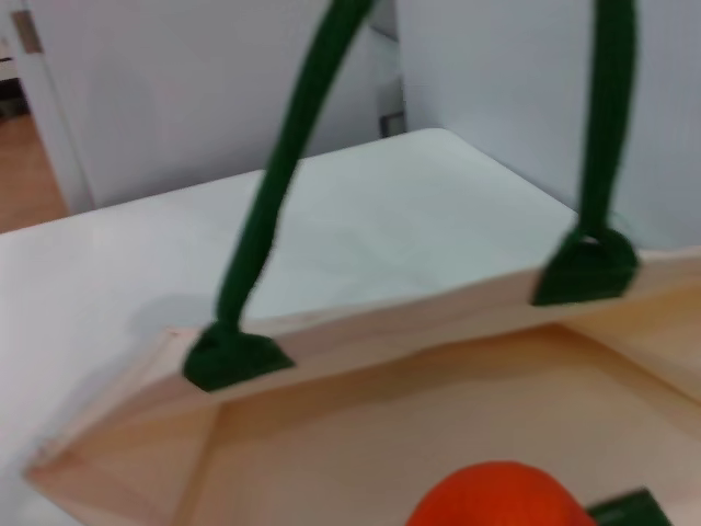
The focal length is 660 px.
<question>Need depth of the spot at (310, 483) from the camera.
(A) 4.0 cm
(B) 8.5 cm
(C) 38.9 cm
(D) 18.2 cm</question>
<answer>C</answer>
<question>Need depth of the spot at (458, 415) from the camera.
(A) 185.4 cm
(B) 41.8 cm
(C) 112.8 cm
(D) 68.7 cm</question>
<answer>B</answer>
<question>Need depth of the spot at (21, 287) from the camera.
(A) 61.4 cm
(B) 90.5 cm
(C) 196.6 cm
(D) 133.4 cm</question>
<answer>A</answer>
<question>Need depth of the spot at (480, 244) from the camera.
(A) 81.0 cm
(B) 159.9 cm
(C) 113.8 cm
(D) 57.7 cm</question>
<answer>D</answer>
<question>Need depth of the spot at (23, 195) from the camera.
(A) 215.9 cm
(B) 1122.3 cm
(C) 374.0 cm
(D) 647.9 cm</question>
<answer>A</answer>
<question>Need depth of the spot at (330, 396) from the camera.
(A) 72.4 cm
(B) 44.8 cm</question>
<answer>B</answer>
